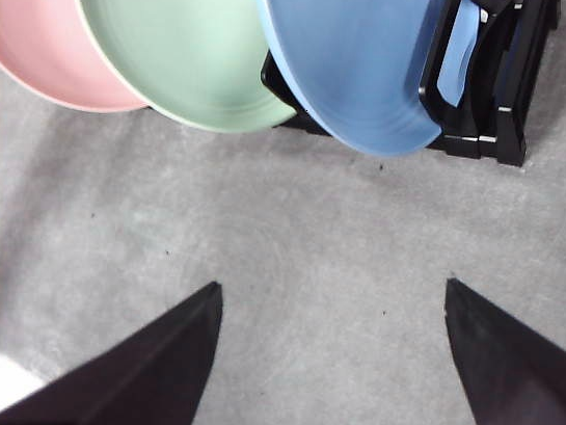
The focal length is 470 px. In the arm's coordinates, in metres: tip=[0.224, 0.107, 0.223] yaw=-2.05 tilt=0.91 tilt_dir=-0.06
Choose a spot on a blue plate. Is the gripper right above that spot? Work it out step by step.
Blue plate: at (349, 35)
Where the gripper would land: (480, 359)
Offset right in the image ≈ -0.033 m
Offset up in the image ≈ 0.171 m
Image right, in the arm's axes = (cos(yaw), sin(yaw)) = (cos(-2.05), sin(-2.05)) = (-0.461, -0.887)
Image up, in the arm's axes = (-sin(yaw), cos(yaw)) = (0.887, -0.461)
Move = offset right × image right + offset up × image up = -0.033 × (-0.461, -0.887) + 0.171 × (0.887, -0.461) = (0.167, -0.050) m
Goal = tip + move = (0.224, 0.107) + (0.167, -0.050) = (0.391, 0.057) m
Distance to move = √(0.167² + (-0.050)²) = 0.174 m
Lined up (within 0.02 m)? 0.174 ≥ 0.02, so no
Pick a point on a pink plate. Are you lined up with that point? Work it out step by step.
Pink plate: at (37, 28)
Where the gripper would land: (480, 359)
Offset right in the image ≈ -0.317 m
Offset up in the image ≈ 0.267 m
Image right, in the arm's axes = (cos(yaw), sin(yaw)) = (cos(-2.05), sin(-2.05)) = (-0.461, -0.887)
Image up, in the arm's axes = (-sin(yaw), cos(yaw)) = (0.887, -0.461)
Move = offset right × image right + offset up × image up = -0.317 × (-0.461, -0.887) + 0.267 × (0.887, -0.461) = (0.383, 0.158) m
Goal = tip + move = (0.224, 0.107) + (0.383, 0.158) = (0.607, 0.265) m
Distance to move = √(0.383² + 0.158²) = 0.414 m
Lined up (within 0.02 m)? 0.414 ≥ 0.02, so no
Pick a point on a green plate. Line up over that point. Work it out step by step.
Green plate: at (173, 28)
Where the gripper would land: (480, 359)
Offset right in the image ≈ -0.171 m
Offset up in the image ≈ 0.225 m
Image right, in the arm's axes = (cos(yaw), sin(yaw)) = (cos(-2.05), sin(-2.05)) = (-0.461, -0.887)
Image up, in the arm's axes = (-sin(yaw), cos(yaw)) = (0.887, -0.461)
Move = offset right × image right + offset up × image up = -0.171 × (-0.461, -0.887) + 0.225 × (0.887, -0.461) = (0.278, 0.048) m
Goal = tip + move = (0.224, 0.107) + (0.278, 0.048) = (0.502, 0.155) m
Distance to move = √(0.278² + 0.048²) = 0.282 m
Already lined up (within 0.02 m)? 0.282 ≥ 0.02, so no
